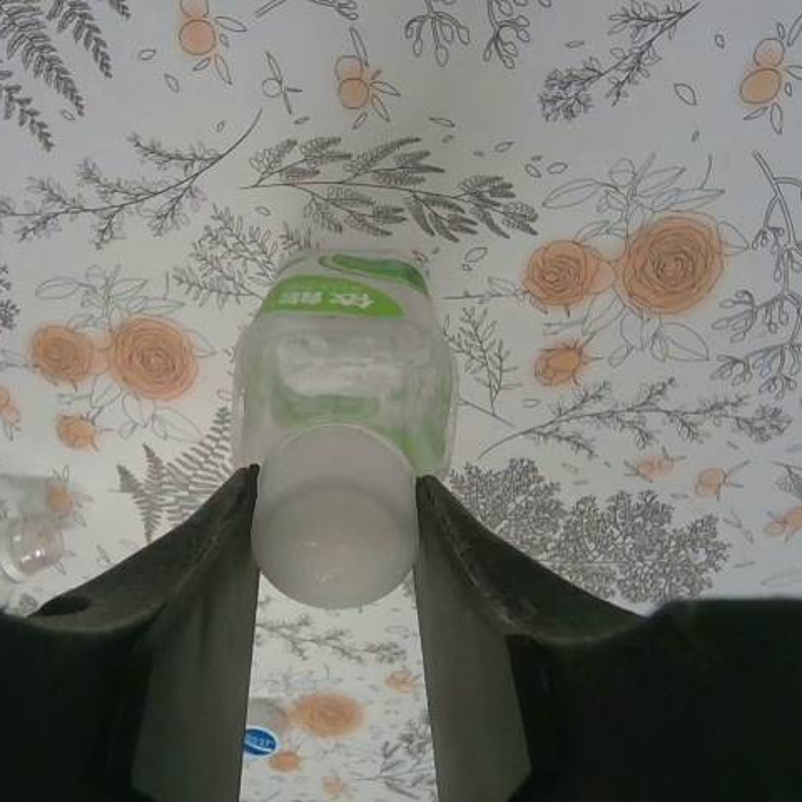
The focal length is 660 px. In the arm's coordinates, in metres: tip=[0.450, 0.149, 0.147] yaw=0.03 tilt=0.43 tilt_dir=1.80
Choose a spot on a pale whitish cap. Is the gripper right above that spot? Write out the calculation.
Pale whitish cap: at (335, 542)
Going straight down, the gripper lands at: (338, 482)
Gap right in the image ≈ 0.002 m
Gap up in the image ≈ 0.004 m
Image right, in the arm's axes = (cos(yaw), sin(yaw)) = (cos(0.03), sin(0.03)) = (1.000, 0.030)
Image up, in the arm's axes = (-sin(yaw), cos(yaw)) = (-0.030, 1.000)
Move = gap right × image right + gap up × image up = 0.002 × (1.000, 0.030) + 0.004 × (-0.030, 1.000) = (0.002, 0.004) m
New position = tip + move = (0.450, 0.149) + (0.002, 0.004) = (0.452, 0.153) m
Distance to move = √(0.002² + 0.004²) = 0.004 m
Lined up (within 0.02 m)? 0.004 < 0.02, so yes
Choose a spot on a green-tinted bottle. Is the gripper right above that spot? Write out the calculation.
Green-tinted bottle: at (343, 376)
Going straight down, the gripper lands at: (338, 482)
Gap right in the image ≈ -0.001 m
Gap up in the image ≈ 0.016 m
Image right, in the arm's axes = (cos(yaw), sin(yaw)) = (cos(0.03), sin(0.03)) = (1.000, 0.030)
Image up, in the arm's axes = (-sin(yaw), cos(yaw)) = (-0.030, 1.000)
Move = gap right × image right + gap up × image up = -0.001 × (1.000, 0.030) + 0.016 × (-0.030, 1.000) = (-0.001, 0.016) m
New position = tip + move = (0.450, 0.149) + (-0.001, 0.016) = (0.449, 0.165) m
Distance to move = √((-0.001)² + 0.016²) = 0.016 m
Lined up (within 0.02 m)? 0.016 < 0.02, so yes
